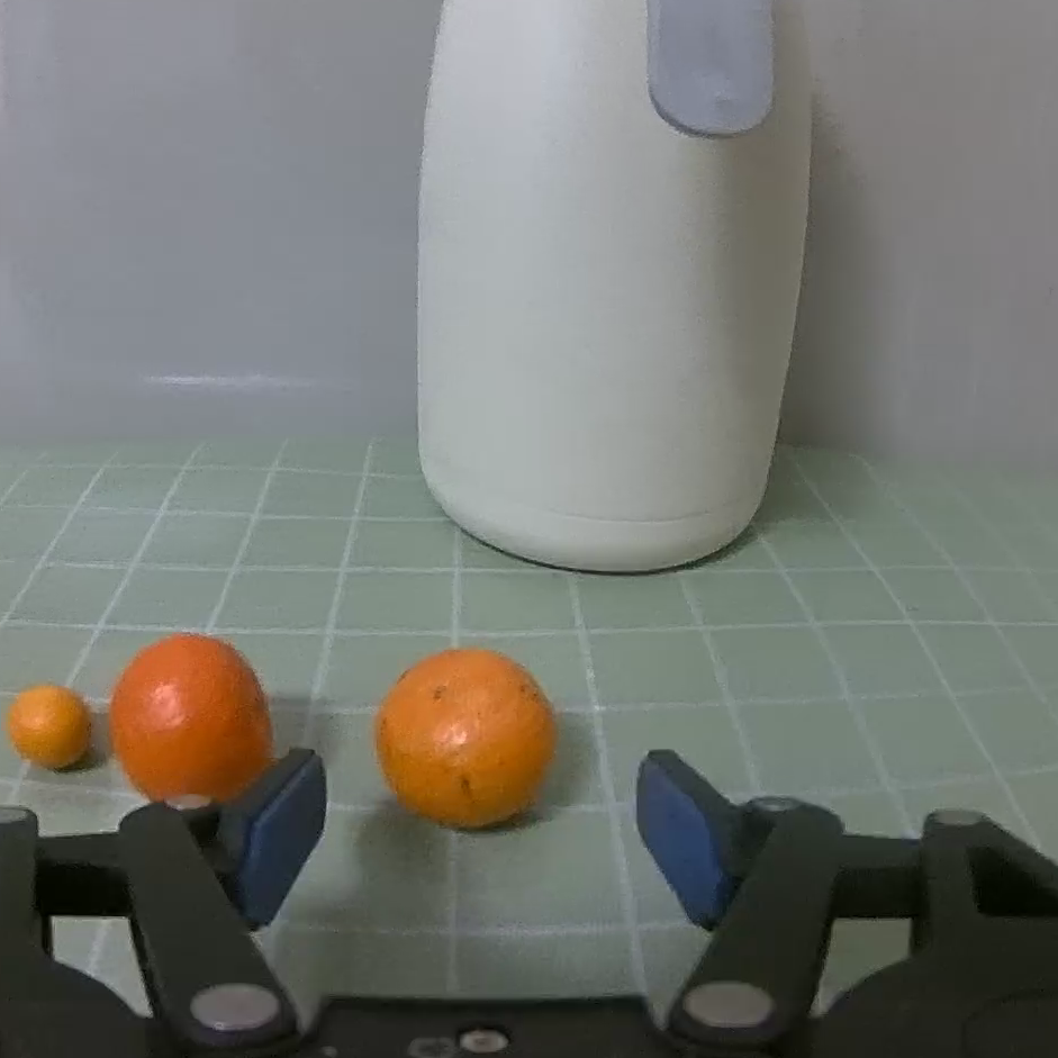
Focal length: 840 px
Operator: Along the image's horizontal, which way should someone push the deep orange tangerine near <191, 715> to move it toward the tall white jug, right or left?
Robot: right
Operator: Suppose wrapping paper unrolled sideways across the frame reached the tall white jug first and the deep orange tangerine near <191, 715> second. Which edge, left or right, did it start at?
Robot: right
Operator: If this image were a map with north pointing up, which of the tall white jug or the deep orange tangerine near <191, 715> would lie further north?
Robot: the tall white jug
